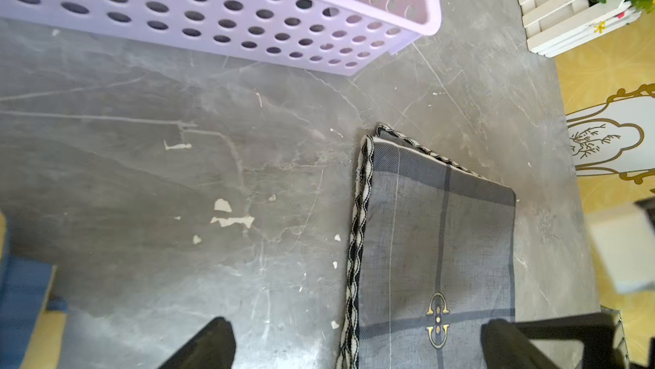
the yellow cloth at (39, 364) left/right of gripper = left
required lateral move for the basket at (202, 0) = left
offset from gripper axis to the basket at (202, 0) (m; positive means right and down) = [-0.070, -0.098]
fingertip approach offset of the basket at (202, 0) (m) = 0.084
